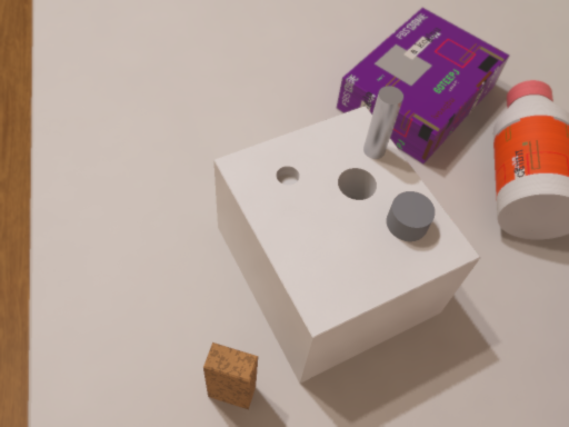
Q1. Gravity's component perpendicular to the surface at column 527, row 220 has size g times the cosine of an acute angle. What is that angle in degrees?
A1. 90 deg

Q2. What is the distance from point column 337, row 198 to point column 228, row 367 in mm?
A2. 100 mm

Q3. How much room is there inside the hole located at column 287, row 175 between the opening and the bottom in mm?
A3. 8 mm

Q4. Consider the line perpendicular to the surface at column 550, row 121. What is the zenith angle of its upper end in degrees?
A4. 1 deg

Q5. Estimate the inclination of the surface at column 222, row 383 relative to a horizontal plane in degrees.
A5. 90 deg

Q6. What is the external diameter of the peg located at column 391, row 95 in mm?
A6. 12 mm

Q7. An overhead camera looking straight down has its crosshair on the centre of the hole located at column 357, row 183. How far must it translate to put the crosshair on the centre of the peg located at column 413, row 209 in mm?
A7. 34 mm

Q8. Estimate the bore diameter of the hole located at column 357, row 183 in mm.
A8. 21 mm

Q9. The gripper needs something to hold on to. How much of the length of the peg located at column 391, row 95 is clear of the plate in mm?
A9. 43 mm

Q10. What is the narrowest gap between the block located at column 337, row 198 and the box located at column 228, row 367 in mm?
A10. 22 mm

